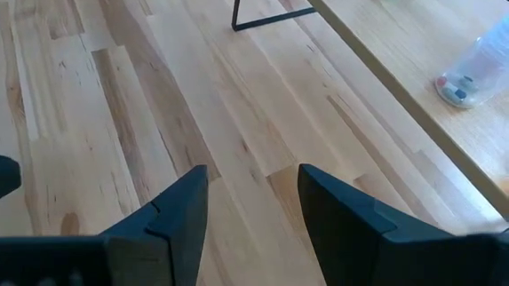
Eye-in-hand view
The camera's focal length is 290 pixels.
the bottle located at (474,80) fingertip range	179 millimeters.
